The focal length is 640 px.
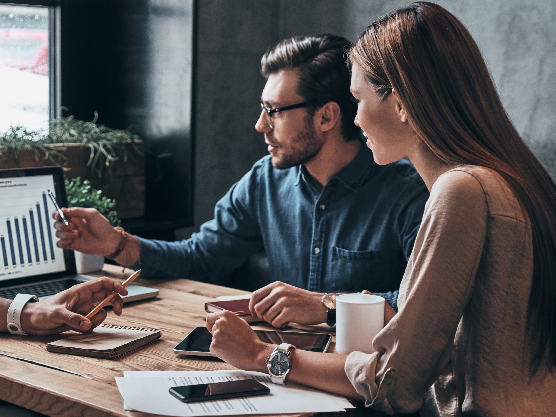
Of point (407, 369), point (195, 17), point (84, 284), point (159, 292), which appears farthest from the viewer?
point (195, 17)

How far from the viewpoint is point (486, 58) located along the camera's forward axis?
8.44 feet

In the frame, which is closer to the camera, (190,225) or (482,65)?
(482,65)

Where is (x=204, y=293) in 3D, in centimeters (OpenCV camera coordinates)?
(-21, 25, 184)

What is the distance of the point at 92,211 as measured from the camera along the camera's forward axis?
1877mm

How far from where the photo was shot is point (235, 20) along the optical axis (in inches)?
120

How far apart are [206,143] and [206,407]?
2.07m

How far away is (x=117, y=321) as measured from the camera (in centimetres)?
155

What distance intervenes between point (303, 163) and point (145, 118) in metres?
1.17

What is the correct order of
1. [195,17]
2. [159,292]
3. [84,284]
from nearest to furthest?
[84,284] < [159,292] < [195,17]

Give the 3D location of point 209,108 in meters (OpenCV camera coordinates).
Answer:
(-0.32, -0.47, 3.00)

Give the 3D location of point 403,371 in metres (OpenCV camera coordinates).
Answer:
(0.21, 0.27, 1.07)

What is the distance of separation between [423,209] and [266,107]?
0.62m

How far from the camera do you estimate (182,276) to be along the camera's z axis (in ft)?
6.82

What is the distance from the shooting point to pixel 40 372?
1.20 m

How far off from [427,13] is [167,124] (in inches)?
73.6

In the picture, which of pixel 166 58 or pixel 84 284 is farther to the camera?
pixel 166 58

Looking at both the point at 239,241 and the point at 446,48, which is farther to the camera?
the point at 239,241

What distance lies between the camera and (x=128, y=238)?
76.9 inches

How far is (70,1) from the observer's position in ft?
9.53

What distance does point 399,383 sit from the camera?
1.07 meters

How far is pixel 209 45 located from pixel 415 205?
150 centimetres

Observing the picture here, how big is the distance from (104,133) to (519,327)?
84.2 inches
